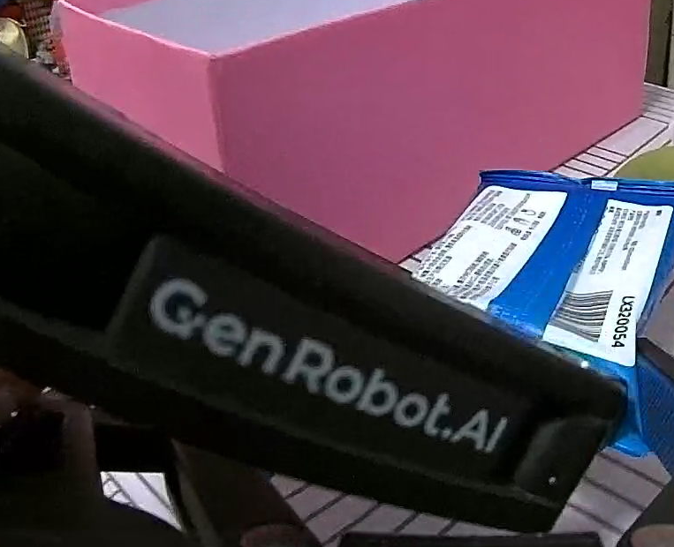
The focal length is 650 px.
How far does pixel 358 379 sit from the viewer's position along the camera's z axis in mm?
60

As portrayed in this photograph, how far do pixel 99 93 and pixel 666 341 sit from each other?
278 millimetres

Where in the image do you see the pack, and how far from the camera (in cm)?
(567, 263), 16.8 cm

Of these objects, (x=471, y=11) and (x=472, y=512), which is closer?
(x=472, y=512)

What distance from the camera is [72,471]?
0.246 feet

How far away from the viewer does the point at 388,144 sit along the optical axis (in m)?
0.25

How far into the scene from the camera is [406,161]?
0.26m

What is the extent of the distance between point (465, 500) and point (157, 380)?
0.114 ft

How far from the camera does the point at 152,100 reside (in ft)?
0.79

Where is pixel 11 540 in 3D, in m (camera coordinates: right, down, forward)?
(-0.035, 0.028, 0.059)

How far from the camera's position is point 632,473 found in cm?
17.5

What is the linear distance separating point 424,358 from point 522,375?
0.44 inches

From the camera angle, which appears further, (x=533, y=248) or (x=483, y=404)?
(x=533, y=248)

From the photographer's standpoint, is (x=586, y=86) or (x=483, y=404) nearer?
(x=483, y=404)

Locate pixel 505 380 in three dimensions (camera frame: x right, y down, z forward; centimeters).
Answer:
(1.7, 1.1, 6.5)

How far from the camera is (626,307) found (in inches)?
5.76

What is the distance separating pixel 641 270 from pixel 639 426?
0.169 feet

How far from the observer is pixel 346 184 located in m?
0.24
